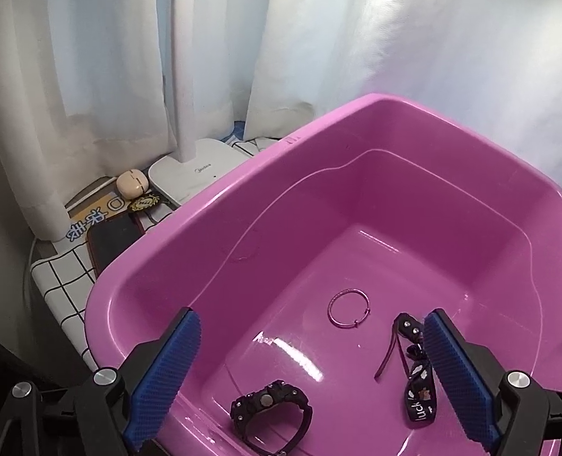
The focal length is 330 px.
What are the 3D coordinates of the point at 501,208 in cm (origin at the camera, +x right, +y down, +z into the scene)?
(23.6, -2.0, 29.3)

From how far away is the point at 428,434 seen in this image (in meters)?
0.245

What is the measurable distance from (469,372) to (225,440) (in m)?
0.096

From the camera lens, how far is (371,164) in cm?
35.7

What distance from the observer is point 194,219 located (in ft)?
0.578

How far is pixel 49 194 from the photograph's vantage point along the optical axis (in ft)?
1.087

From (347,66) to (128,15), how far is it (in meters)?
0.256

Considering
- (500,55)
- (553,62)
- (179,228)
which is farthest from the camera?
(500,55)

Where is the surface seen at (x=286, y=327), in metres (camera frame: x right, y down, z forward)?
(0.004, 0.102, 0.327)

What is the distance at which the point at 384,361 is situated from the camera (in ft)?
0.992

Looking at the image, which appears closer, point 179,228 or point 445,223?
point 179,228

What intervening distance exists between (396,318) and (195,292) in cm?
23.2

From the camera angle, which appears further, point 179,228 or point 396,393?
point 396,393

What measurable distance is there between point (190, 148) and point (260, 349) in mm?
301

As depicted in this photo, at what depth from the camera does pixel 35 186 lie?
1.002 feet

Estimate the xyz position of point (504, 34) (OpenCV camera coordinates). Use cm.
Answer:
(24.0, -21.7, 24.8)

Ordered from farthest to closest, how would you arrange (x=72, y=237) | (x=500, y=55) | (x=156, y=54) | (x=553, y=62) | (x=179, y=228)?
(x=72, y=237) > (x=156, y=54) > (x=500, y=55) > (x=553, y=62) > (x=179, y=228)

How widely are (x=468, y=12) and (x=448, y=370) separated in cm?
35.2

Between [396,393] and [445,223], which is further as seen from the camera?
[445,223]

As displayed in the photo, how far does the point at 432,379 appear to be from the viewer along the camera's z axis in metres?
0.274

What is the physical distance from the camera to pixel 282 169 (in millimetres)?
230

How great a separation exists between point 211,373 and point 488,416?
0.268 meters

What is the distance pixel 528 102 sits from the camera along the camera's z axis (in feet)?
0.815
